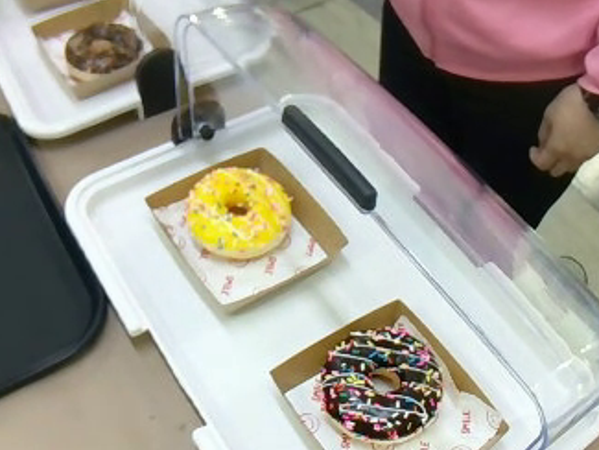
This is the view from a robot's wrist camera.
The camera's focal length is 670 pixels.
How far into the scene is the point at [469, 83], counting from the camera? Measure in millimetres.
Answer: 845
How far into the scene is the point at [511, 118], counting from the camera? Measure in millimetres.
Answer: 845
How far into the scene is the point at [563, 222], counting from the camera? Measure in millimetres.
Answer: 1868
How far into the scene is the point at [172, 155], counting from the camera? Measure in millimetres.
Answer: 645
How far into the scene is the point at [117, 397], counting from the camera? Measure in millimetres.
Answer: 506
